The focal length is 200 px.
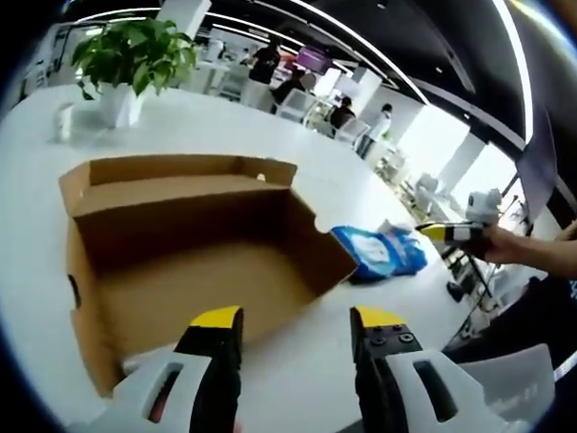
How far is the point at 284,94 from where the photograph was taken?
2.378m

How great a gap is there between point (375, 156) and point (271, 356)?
4.486 m

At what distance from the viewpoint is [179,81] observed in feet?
1.315

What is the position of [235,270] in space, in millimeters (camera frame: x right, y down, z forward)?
(-71, 71, 255)

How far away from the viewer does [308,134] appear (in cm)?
99.8

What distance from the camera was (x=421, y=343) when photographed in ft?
0.913

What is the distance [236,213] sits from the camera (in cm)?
26.1

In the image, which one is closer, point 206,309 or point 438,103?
point 206,309

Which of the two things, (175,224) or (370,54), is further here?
(370,54)

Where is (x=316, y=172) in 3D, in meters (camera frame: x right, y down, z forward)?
(0.088, -0.142, 0.633)

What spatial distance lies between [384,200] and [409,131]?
5.380 metres

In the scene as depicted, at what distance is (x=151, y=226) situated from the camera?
7.14 inches

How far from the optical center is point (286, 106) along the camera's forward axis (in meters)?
2.444

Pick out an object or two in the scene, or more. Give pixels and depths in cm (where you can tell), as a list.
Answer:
- small cup (65, 121)
- open brown cardboard shoe box (196, 250): 24.8 cm
- white table (301, 164)
- potted plant (130, 64)

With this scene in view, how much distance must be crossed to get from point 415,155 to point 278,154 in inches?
207.76

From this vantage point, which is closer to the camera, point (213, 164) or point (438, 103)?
point (213, 164)

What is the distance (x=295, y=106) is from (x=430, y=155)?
153.00 inches

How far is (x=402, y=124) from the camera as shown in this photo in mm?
4741
